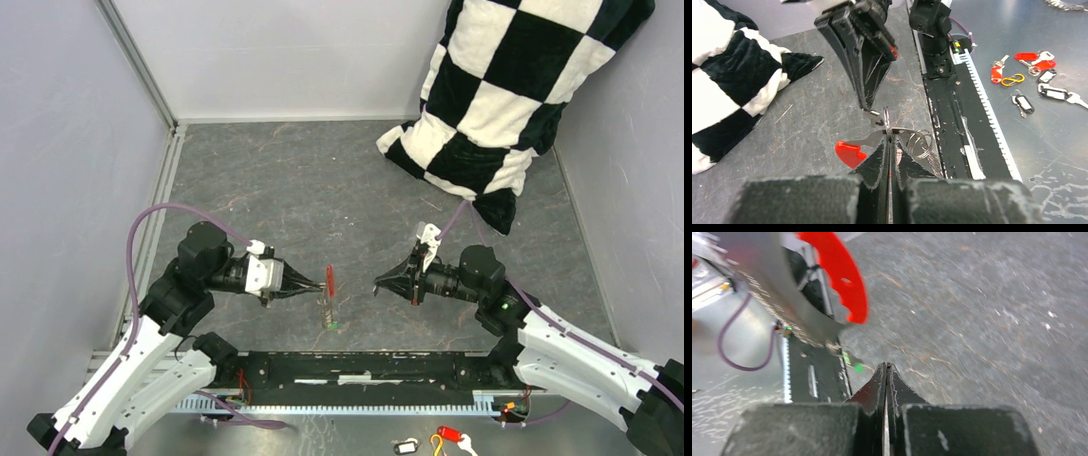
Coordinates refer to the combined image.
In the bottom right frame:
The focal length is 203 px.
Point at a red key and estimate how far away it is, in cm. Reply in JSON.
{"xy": [842, 275], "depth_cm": 17.2}
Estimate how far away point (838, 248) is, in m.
0.15
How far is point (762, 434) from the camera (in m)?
0.03
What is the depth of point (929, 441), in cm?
3.0
